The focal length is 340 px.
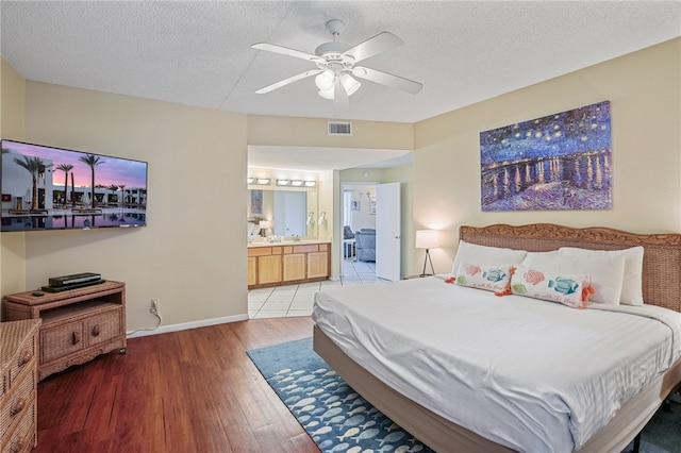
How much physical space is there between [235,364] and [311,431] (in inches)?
48.6

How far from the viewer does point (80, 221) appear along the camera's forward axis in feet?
9.95

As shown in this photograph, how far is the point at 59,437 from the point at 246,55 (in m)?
2.87

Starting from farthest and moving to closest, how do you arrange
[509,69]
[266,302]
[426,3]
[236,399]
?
[266,302], [509,69], [236,399], [426,3]

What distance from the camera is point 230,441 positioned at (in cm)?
204

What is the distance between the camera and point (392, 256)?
267 inches

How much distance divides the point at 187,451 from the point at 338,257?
202 inches

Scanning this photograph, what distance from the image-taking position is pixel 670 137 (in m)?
2.54

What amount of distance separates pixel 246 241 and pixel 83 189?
180cm

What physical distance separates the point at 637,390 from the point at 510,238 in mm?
1941

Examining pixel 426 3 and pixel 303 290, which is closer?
pixel 426 3

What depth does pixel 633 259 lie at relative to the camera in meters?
2.56

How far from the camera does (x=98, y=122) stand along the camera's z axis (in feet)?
11.3

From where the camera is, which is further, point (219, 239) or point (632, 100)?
point (219, 239)

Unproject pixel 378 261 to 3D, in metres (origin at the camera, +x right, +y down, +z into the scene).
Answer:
(0.80, 0.73, 7.18)

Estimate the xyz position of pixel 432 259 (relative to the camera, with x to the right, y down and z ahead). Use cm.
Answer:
(126, 46, 463)

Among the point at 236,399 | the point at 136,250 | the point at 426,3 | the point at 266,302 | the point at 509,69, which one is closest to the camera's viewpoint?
the point at 426,3

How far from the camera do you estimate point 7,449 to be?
5.26 ft

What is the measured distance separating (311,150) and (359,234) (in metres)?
5.06

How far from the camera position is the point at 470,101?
12.7 ft

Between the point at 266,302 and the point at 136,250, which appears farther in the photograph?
the point at 266,302

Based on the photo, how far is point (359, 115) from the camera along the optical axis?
4328 mm

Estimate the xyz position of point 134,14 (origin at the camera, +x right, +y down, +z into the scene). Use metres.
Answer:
(-1.28, -1.32, 2.11)
